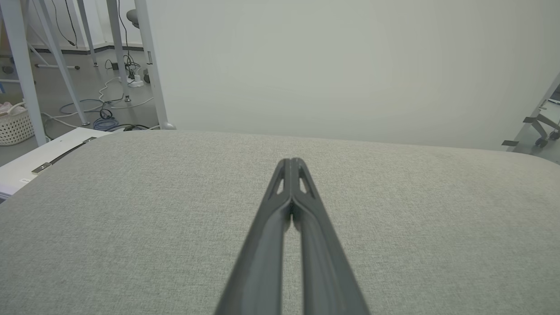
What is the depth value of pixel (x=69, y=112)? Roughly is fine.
It's about 1.22 m away.
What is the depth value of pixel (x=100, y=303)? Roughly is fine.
It's about 0.18 m away.
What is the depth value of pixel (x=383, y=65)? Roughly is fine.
It's about 0.58 m away.
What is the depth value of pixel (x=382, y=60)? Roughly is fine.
It's about 0.57 m away.
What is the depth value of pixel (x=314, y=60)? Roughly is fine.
It's about 0.58 m away.
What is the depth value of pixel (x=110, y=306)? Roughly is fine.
It's about 0.18 m away.
